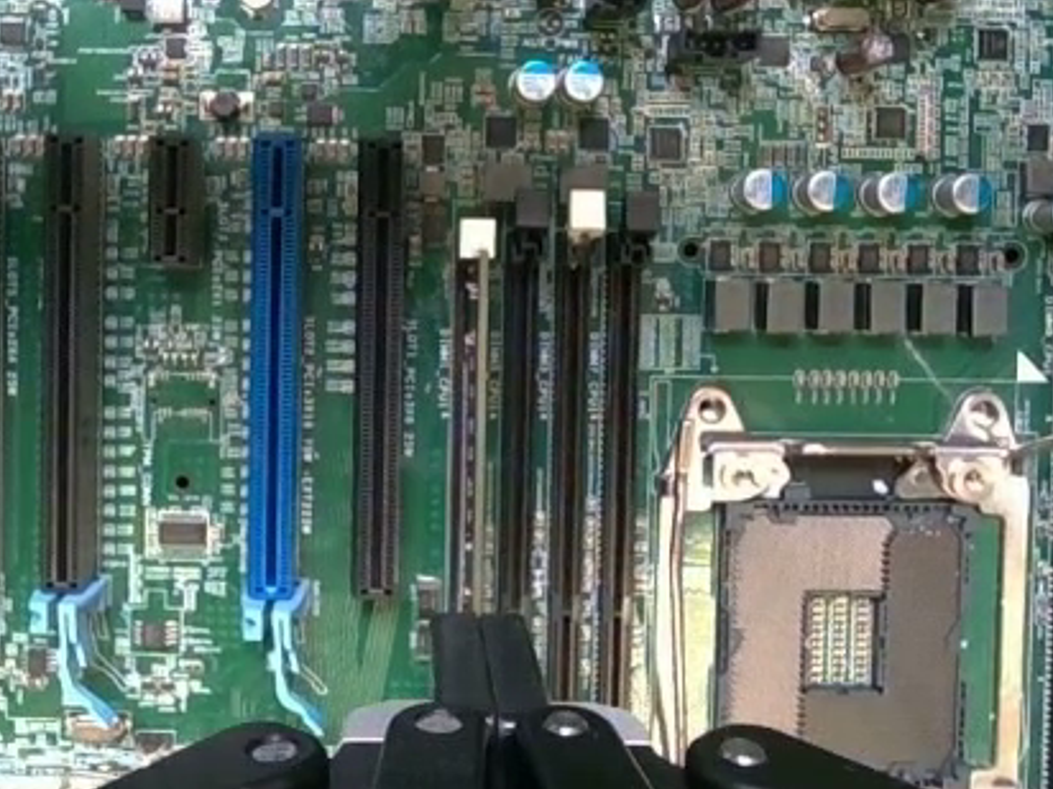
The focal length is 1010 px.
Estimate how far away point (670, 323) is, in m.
0.206
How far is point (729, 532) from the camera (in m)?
0.204
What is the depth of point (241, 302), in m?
0.206
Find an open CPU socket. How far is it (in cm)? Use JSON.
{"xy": [839, 606], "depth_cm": 20.6}
